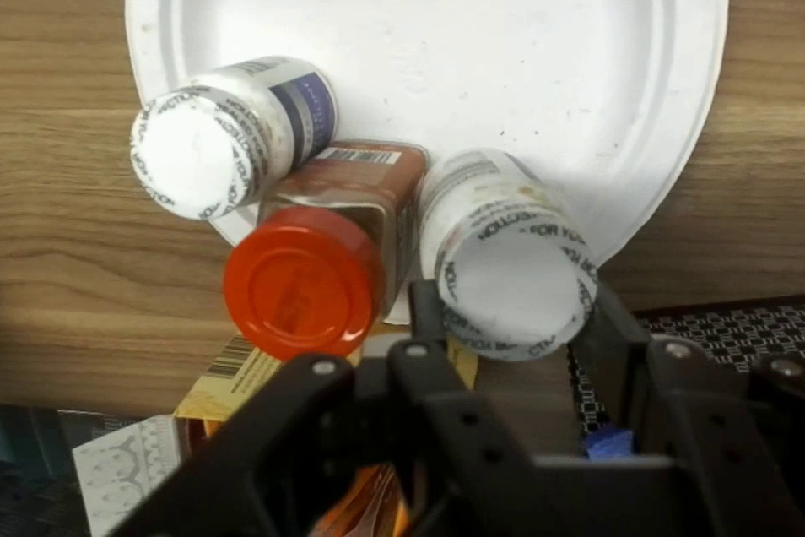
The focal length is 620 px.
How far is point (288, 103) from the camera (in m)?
0.21
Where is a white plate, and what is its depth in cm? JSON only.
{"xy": [521, 41], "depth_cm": 23.5}
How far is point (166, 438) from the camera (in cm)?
23.4
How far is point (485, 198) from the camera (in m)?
0.16
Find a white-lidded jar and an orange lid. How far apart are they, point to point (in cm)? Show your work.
White-lidded jar: at (236, 128), depth ≈ 18.1 cm
Orange lid: at (304, 276), depth ≈ 17.1 cm
Offset in the image plane ≈ 4.8 cm
Depth offset = 18.1 - 17.1 = 1.0 cm
Total distance = √(offset in the image plane² + depth offset²) = √(4.8² + 1.0²) = 4.9 cm
